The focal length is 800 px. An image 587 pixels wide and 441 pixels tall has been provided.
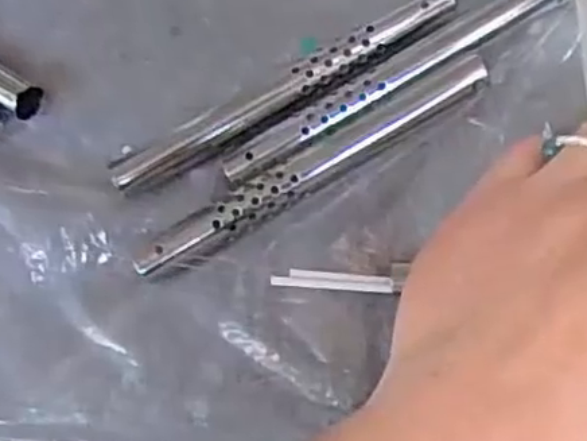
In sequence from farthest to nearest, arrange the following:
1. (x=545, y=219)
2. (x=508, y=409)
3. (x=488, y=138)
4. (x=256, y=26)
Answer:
(x=256, y=26) → (x=488, y=138) → (x=545, y=219) → (x=508, y=409)

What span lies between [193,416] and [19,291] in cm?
6.2

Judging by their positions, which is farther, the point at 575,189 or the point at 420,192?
the point at 420,192

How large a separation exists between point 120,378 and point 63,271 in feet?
0.12

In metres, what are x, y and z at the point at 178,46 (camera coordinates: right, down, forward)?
(-0.034, -0.052, 0.250)

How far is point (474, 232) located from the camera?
0.615ft

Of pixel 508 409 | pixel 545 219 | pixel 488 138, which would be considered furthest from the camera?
pixel 488 138

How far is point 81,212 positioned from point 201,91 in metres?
0.05

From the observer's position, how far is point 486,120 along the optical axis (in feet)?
0.73

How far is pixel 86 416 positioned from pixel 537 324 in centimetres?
12.8

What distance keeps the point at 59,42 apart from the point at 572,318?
177 mm

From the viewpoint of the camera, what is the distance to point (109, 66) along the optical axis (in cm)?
25.1

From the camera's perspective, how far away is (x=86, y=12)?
0.26m

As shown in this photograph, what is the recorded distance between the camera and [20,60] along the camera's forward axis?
25.7 centimetres

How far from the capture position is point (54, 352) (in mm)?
232

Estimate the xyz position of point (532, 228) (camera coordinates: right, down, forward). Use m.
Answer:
(0.054, 0.002, 0.177)

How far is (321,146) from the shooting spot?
8.75 inches

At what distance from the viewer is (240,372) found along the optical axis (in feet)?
0.71

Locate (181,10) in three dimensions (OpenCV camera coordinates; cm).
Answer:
(-3.4, -6.4, 25.3)

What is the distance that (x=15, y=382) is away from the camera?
0.755ft

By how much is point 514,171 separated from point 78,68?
0.448 feet

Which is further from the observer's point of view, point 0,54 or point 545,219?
point 0,54

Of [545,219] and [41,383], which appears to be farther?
[41,383]
